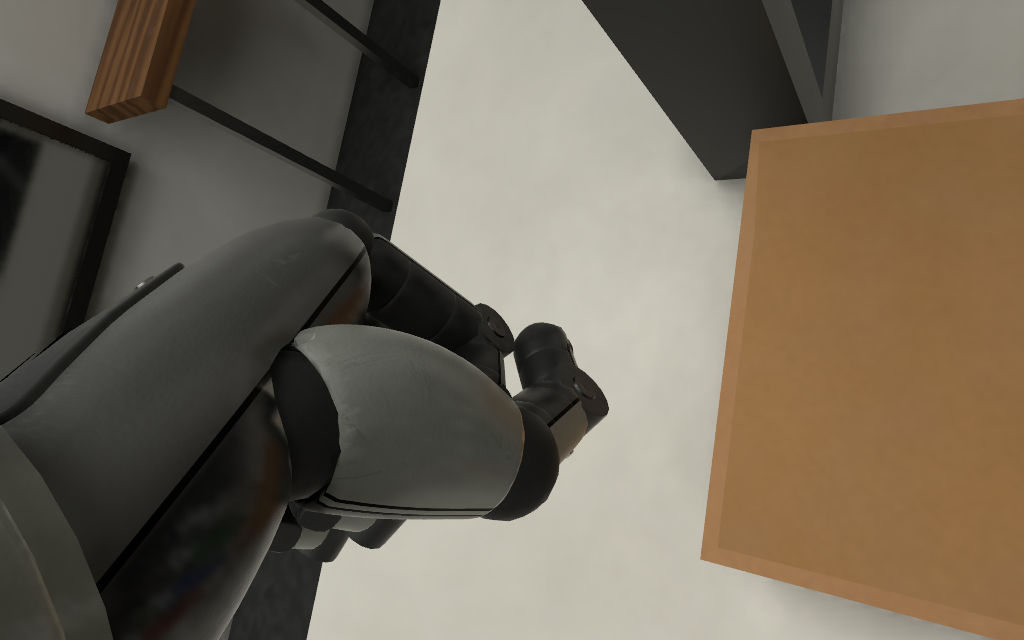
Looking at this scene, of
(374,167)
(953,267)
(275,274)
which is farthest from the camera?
(374,167)

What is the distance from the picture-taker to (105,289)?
1.497m

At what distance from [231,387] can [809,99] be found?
1.374ft

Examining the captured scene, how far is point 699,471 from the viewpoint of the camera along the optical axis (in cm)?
45.8

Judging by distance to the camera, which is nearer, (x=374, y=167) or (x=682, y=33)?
(x=682, y=33)

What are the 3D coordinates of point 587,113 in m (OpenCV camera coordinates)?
(0.070, -0.190, 0.587)

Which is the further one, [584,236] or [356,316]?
[584,236]

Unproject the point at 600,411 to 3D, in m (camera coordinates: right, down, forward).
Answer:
(0.018, 0.018, 0.127)

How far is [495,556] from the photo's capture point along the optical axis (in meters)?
0.535

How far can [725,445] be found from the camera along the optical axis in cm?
33.6

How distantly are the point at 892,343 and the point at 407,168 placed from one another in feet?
1.749

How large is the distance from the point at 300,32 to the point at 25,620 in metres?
2.134

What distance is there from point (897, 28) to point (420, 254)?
0.448m

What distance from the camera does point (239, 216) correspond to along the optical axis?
176.3 centimetres

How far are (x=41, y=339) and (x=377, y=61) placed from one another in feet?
3.531

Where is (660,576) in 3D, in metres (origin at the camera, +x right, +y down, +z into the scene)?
(0.106, 0.184, 0.457)

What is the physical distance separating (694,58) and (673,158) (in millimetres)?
179

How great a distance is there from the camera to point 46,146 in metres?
1.355

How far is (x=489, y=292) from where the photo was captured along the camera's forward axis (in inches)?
23.76

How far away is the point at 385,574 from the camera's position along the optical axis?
1.955 feet

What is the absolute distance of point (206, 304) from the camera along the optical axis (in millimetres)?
75

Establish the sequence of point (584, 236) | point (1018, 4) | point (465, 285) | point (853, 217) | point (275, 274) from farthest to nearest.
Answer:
point (465, 285)
point (584, 236)
point (1018, 4)
point (853, 217)
point (275, 274)

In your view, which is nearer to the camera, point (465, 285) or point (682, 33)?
point (682, 33)
